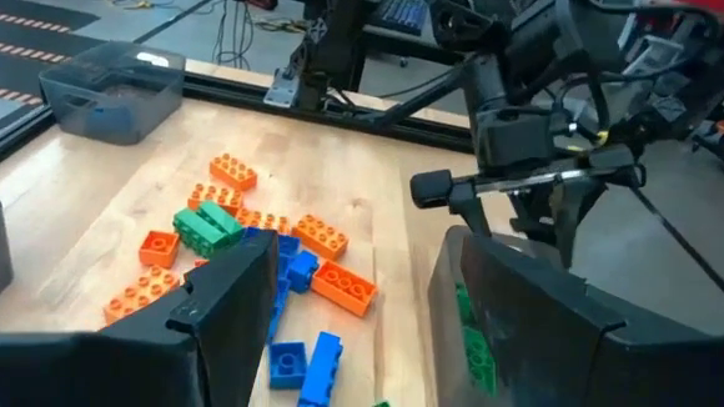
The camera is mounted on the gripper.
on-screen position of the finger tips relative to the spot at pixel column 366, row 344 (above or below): above
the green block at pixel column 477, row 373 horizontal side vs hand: right
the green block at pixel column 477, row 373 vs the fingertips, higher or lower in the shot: lower
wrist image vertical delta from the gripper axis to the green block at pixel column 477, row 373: 190 millimetres down
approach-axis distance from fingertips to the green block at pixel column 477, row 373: 149 millimetres
